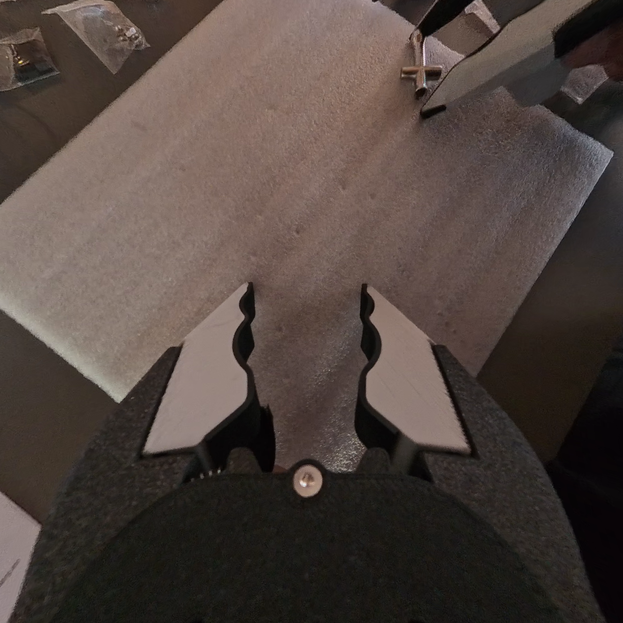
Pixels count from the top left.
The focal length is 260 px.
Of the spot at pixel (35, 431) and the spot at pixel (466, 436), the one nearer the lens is the spot at pixel (466, 436).
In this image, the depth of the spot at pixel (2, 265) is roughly 149 mm.
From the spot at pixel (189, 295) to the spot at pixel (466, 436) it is 144 mm.
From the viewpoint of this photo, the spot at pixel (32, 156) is 163 mm away.
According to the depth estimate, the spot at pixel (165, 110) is 169 mm from the camera.
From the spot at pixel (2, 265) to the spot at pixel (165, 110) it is 133 mm.
